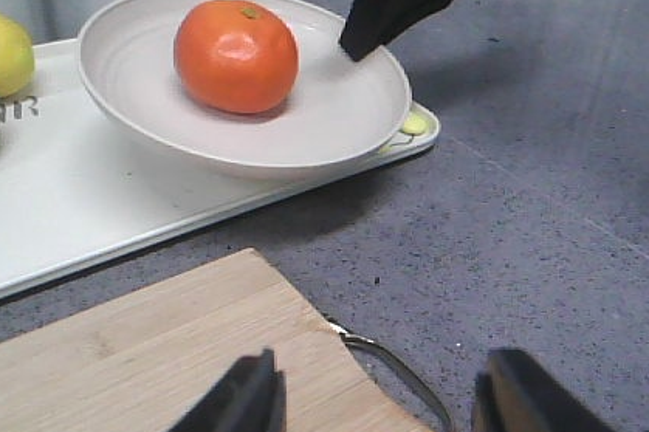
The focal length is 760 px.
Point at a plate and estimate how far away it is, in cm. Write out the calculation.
Pixel: (346, 106)
Edge pixels: (93, 16), (390, 137)
Apparent span = sqrt((390 - 93)**2 + (137 - 16)**2) = 321 px
Actual span ~ 19.0 cm
Distance from the camera = focal length * actual span / apparent span = 760 * 19.0 / 321 = 45.0 cm
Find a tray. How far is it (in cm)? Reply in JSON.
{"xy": [72, 195], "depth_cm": 46.8}
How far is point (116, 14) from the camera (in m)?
0.47
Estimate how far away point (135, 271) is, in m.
0.42
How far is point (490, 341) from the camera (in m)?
0.40
